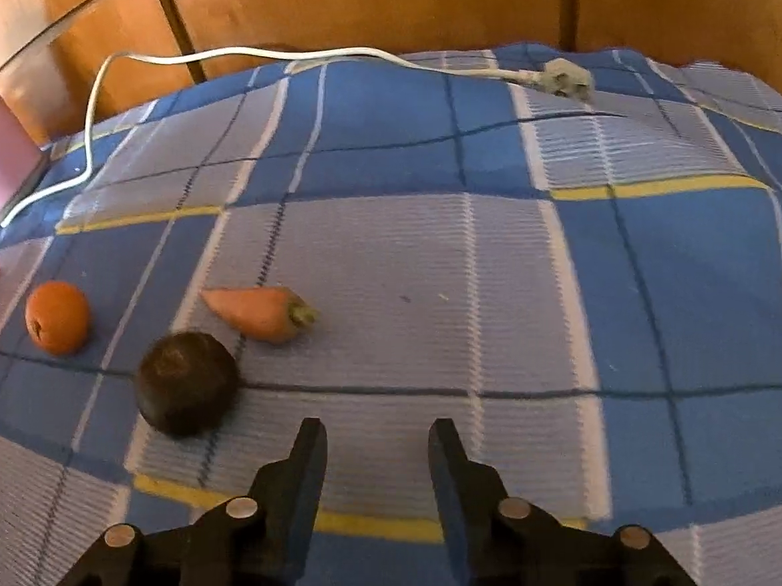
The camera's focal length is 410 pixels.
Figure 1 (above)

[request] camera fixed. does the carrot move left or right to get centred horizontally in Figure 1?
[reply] Right.
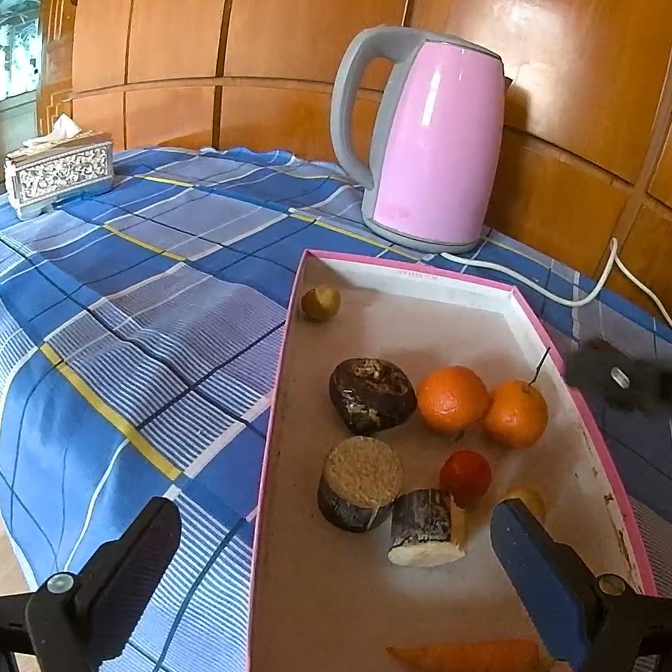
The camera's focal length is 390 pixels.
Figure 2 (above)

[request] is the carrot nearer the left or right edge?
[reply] Right.
